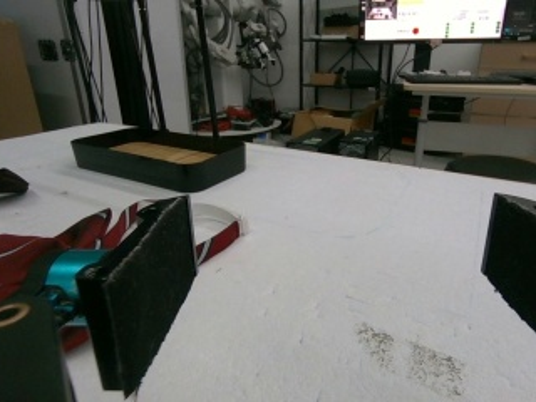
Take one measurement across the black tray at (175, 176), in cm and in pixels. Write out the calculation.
Physical span ≈ 20.0 cm
Edges: (73, 148), (243, 170)
Span in pixels = √((243 − 73)² + (170 − 148)²) = 171 px
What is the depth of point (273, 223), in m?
0.297
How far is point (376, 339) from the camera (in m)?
0.181
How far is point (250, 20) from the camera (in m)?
2.969
